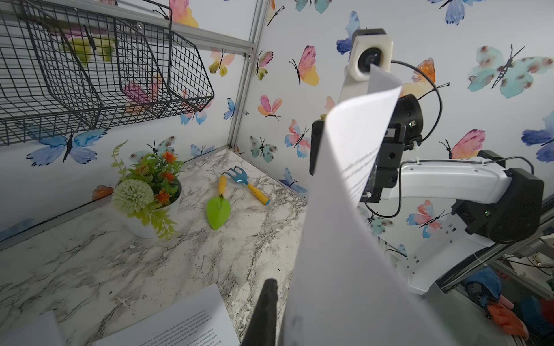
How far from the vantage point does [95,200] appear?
0.516 metres

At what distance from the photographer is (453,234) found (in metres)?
0.363

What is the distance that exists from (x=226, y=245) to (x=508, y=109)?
0.843m

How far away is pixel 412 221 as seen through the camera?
0.734 m

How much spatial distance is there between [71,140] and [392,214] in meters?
0.972

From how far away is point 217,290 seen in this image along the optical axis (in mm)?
448

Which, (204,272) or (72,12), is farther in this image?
(204,272)

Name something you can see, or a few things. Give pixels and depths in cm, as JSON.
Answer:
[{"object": "green trowel", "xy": [218, 209], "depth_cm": 59.2}, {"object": "potted plant", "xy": [146, 195], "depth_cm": 37.9}, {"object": "blue rake", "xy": [243, 179], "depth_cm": 74.2}]

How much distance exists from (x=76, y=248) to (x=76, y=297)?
0.103 meters

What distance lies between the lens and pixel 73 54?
0.305 m

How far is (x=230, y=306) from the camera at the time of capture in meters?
0.433

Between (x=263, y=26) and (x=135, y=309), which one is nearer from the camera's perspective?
(x=135, y=309)

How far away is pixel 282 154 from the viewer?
88.5 centimetres

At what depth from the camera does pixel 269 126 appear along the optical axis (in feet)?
2.840

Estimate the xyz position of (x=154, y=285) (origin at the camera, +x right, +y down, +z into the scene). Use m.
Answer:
(-0.265, 0.217, 0.411)

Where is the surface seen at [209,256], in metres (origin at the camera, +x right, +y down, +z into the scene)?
(-0.180, 0.193, 0.500)

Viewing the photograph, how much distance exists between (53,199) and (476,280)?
53.53 inches

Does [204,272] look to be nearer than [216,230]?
Yes
